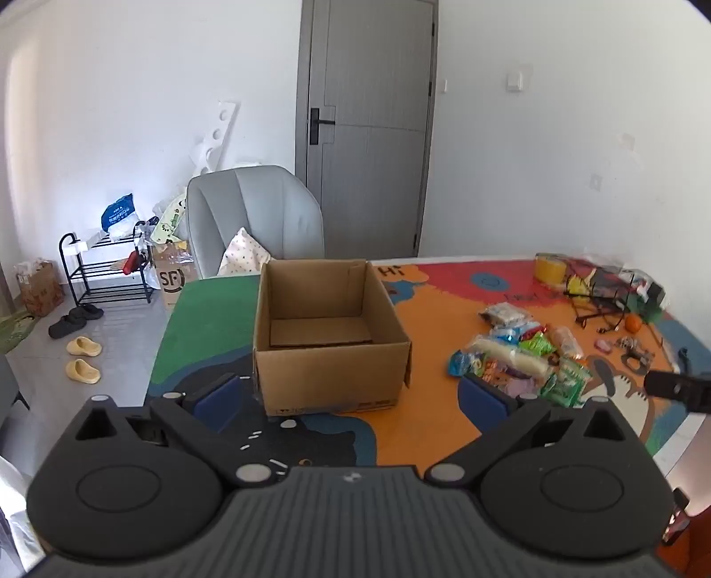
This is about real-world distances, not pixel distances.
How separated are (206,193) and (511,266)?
0.862 metres

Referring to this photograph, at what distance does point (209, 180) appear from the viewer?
890mm

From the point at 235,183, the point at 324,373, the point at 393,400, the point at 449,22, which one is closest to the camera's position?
the point at 324,373

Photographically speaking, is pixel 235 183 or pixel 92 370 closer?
pixel 235 183

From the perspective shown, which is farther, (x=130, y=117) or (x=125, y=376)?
(x=130, y=117)

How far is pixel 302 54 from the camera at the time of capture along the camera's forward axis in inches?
59.94

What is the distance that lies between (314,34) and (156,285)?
5.862ft

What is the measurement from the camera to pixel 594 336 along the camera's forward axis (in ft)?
1.645

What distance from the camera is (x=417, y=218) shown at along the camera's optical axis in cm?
223.2

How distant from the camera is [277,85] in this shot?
1.587 meters

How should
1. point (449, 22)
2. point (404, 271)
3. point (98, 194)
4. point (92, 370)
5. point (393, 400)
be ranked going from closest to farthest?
point (393, 400)
point (404, 271)
point (92, 370)
point (449, 22)
point (98, 194)

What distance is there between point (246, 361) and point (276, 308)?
100mm

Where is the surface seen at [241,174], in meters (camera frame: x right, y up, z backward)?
(-0.356, 0.398, -0.981)

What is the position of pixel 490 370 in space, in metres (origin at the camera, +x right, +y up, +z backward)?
(0.179, -0.093, -0.391)

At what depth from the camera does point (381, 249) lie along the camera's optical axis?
228.8 cm

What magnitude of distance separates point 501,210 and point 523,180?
0.204m

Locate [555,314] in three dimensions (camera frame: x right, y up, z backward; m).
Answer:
(0.407, -0.032, -0.568)

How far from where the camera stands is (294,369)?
0.304 m

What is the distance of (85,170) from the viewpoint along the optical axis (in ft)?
4.863

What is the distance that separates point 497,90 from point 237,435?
1.660m

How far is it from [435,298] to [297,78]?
1672mm

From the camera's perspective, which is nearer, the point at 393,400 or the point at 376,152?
the point at 393,400

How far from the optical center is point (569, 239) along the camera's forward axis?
1007mm
